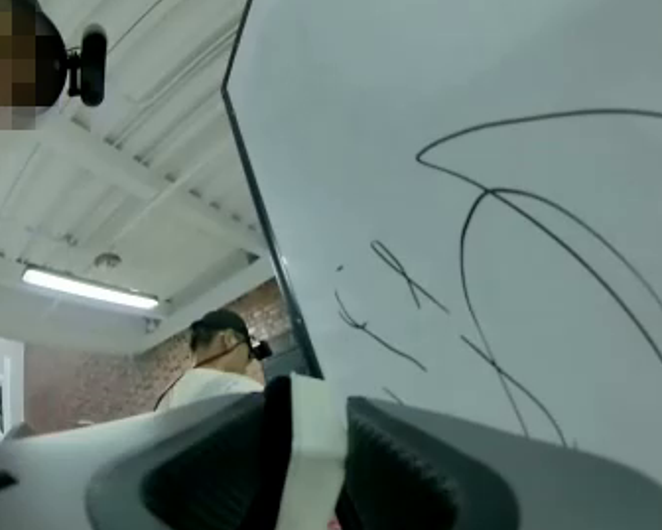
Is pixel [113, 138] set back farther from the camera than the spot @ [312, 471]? yes
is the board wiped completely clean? No, there are still marker lines on it.
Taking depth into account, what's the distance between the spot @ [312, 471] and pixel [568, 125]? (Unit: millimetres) It comes to 152 millimetres.
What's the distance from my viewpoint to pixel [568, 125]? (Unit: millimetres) It's about 89 millimetres away.
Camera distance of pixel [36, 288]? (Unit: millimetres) 2038 millimetres from the camera.
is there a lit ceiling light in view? Yes, a long light is on at the left.
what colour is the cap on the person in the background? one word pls Black
